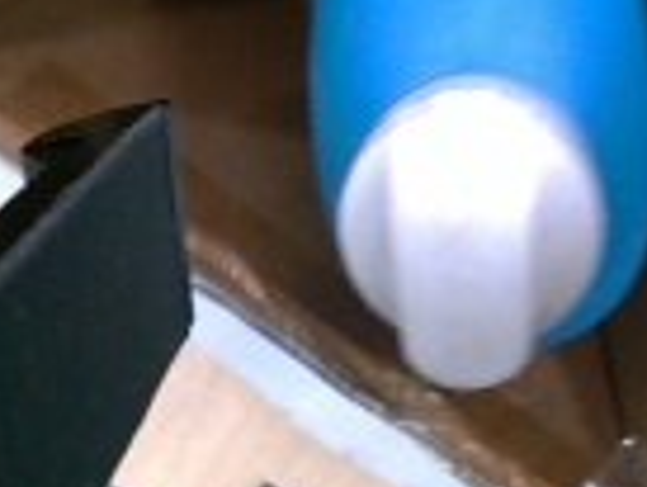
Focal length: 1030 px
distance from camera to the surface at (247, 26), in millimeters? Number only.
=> 267
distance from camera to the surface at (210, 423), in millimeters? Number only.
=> 407
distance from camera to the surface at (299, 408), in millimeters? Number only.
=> 389
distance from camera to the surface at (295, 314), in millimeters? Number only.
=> 177
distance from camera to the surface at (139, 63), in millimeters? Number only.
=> 208
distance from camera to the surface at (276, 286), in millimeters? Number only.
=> 178
